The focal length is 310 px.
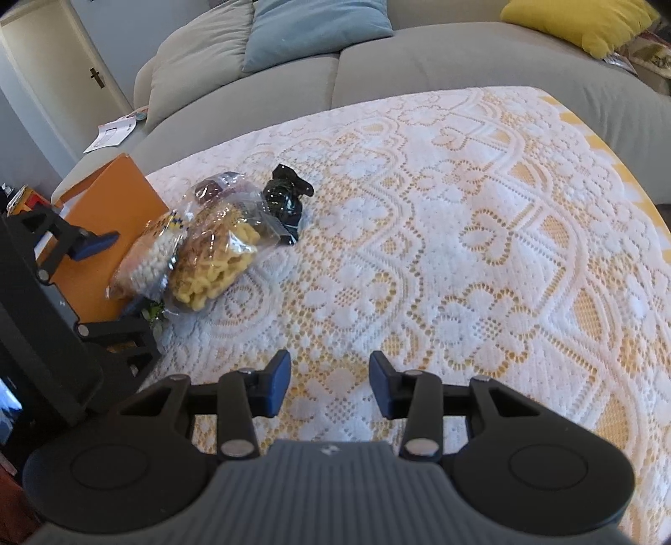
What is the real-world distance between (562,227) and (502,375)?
124mm

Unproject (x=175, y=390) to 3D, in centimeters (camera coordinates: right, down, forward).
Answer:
(-4.4, 3.0, 7.7)

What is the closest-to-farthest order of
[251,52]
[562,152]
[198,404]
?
[198,404] → [562,152] → [251,52]

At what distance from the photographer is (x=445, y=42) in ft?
1.64

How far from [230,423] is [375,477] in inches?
1.41

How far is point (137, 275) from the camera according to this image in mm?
200

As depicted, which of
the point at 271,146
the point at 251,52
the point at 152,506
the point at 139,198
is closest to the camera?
the point at 152,506

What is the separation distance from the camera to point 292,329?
20.2 cm

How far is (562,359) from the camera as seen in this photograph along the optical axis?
0.13 meters

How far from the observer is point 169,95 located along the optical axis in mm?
813

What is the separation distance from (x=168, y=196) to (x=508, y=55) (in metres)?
0.65

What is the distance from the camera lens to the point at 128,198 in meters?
0.26

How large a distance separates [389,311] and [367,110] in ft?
1.03

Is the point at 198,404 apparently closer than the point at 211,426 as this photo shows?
Yes

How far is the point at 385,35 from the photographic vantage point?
0.61m

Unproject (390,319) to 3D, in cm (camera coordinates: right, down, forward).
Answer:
(3.6, 2.2, 18.6)

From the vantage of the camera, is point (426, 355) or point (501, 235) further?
point (501, 235)

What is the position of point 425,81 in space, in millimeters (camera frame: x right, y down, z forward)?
(152, -323, 413)

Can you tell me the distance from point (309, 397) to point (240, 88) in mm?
796

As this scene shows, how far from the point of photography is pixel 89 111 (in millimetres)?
1839

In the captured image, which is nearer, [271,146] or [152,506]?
[152,506]

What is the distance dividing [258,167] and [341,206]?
0.16 meters

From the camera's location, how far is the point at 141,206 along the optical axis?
27.8 cm
